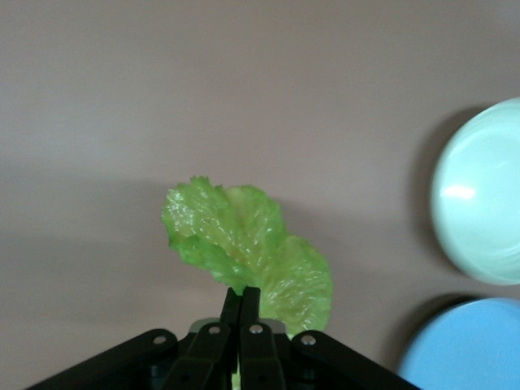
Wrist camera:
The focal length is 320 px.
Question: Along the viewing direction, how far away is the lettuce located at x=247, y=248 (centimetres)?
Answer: 16.2 centimetres

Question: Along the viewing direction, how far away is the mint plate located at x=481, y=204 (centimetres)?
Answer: 35.4 centimetres

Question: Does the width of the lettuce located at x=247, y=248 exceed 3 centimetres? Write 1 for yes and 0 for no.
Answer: 1

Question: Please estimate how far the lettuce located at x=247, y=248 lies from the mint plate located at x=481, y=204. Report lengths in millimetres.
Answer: 321 millimetres

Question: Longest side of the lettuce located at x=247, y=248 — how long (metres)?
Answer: 0.106 metres

